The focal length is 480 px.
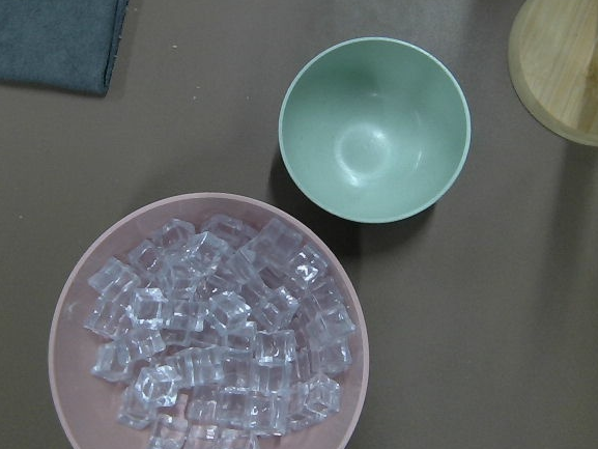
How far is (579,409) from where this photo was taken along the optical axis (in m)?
0.36

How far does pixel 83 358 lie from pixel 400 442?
241mm

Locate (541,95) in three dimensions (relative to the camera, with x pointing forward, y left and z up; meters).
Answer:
(0.379, -0.192, 0.102)

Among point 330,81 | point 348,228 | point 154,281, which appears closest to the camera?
point 154,281

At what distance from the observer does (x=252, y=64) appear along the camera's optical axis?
1.338 feet

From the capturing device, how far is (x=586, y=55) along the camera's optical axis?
1.242 feet

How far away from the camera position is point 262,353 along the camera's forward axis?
0.34 meters

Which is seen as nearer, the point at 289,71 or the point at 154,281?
the point at 154,281

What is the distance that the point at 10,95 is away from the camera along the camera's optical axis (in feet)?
1.38

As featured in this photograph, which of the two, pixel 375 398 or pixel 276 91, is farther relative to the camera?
pixel 276 91

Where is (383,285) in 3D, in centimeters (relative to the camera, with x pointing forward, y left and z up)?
(38.4, -6.8, -4.9)

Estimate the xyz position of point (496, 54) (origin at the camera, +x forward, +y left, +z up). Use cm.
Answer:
(39.5, -16.3, 14.0)

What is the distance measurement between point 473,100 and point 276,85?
0.535ft

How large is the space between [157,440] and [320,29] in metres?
0.34

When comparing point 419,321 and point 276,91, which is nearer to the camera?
point 419,321

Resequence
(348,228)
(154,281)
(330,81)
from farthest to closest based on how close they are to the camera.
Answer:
1. (348,228)
2. (330,81)
3. (154,281)

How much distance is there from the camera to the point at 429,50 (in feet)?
1.31

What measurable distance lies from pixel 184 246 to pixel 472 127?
0.809ft

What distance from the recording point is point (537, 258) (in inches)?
14.85

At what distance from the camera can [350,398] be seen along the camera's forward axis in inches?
11.64

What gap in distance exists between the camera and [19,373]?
396mm

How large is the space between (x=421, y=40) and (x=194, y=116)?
201 mm

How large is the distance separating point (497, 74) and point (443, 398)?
0.26m
